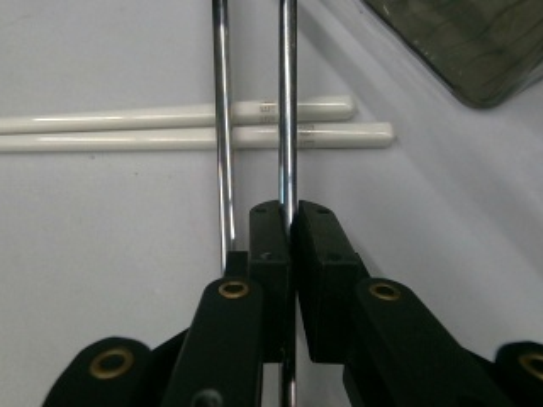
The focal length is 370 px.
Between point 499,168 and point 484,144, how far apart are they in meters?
0.010

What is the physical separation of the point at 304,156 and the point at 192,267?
55mm

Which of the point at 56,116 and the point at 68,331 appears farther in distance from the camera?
the point at 56,116

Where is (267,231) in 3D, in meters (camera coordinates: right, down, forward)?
(-0.001, 0.007, 0.086)

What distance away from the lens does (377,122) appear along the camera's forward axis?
135 millimetres

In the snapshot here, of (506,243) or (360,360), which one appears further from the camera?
(506,243)

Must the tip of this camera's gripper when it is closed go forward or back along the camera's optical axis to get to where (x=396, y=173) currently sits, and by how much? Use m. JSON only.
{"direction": "forward", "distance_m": 0.019}

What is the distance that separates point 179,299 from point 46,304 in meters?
0.043

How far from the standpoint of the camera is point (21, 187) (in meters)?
0.128

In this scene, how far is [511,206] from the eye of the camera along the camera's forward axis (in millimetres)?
128

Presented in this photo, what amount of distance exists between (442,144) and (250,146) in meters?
0.069

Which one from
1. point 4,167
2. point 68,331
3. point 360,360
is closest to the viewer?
point 360,360

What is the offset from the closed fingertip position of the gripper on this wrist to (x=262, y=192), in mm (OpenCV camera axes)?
(-6, -10, 4)

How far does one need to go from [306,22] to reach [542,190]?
109 mm

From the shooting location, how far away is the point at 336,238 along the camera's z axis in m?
0.081

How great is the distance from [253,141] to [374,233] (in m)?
0.052

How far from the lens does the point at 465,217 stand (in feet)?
0.415

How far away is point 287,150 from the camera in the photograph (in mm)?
107

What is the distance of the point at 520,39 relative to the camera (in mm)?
115

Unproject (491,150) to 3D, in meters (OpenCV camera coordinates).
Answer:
(0.079, -0.019, 0.136)

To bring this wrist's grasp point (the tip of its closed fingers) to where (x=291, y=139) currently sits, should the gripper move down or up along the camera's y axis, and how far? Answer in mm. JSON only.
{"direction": "up", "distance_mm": 25}

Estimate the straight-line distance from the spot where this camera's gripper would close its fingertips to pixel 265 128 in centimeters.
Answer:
4.0

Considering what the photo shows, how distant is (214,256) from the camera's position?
12.0 centimetres

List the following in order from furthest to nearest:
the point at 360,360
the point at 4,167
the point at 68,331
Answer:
1. the point at 4,167
2. the point at 68,331
3. the point at 360,360

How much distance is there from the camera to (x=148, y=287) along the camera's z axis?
0.116m

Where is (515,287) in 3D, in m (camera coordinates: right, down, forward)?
(0.076, 0.026, 0.118)

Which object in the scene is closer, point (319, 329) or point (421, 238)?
point (319, 329)
